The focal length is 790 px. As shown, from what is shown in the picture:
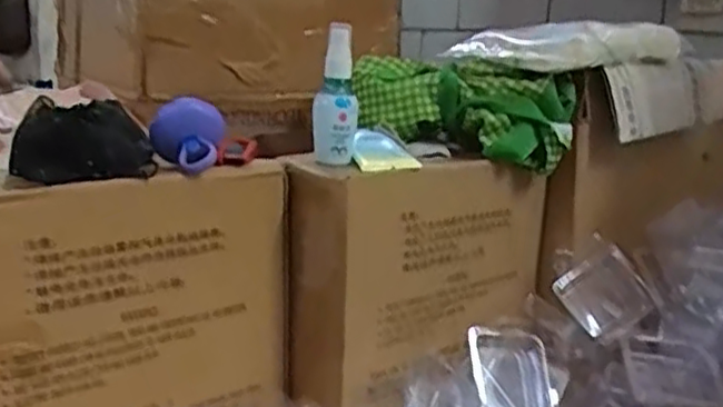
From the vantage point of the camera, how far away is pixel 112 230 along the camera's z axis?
58.9cm

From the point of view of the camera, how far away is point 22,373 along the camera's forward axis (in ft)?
1.794

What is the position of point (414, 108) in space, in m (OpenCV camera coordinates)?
(0.053, -0.096, 0.794)

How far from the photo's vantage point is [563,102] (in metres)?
0.765

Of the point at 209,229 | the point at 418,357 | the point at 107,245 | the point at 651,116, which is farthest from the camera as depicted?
the point at 651,116

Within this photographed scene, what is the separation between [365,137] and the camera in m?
0.758

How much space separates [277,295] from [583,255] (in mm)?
325

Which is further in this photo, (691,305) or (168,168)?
(691,305)

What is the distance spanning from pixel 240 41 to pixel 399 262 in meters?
0.506

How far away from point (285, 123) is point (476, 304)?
291mm

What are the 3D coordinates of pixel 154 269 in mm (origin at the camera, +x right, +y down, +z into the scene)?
(-163, 52, 617)

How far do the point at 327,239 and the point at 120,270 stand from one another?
0.574ft

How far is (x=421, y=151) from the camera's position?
2.541ft

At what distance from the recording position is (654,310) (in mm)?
788

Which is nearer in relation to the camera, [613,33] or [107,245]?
[107,245]

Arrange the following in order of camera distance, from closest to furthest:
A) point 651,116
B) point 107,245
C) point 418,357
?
point 107,245 < point 418,357 < point 651,116

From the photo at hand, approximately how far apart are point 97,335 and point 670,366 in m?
0.512

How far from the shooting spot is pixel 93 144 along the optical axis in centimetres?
59.2

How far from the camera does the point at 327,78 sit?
687 mm

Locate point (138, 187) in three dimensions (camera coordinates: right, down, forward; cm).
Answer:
(-17.0, -1.2, 59.9)

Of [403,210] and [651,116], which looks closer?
[403,210]

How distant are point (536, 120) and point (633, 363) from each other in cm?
24.4

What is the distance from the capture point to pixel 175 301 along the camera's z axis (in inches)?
24.85
